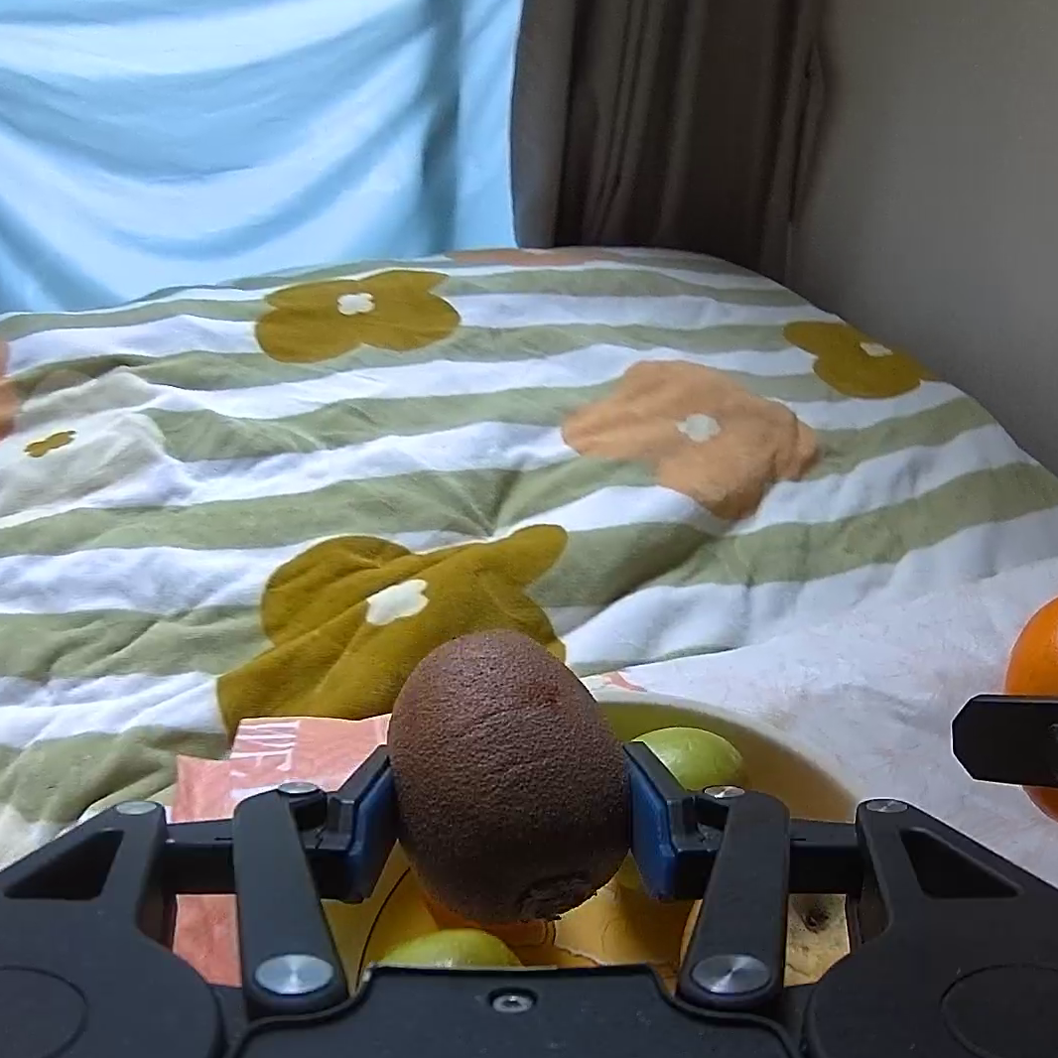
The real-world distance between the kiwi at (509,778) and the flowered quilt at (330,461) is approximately 25.5 inches.
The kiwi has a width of 1.7 inches.
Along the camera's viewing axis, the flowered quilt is 28.4 inches out.
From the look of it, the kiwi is 4.9 inches from the camera.
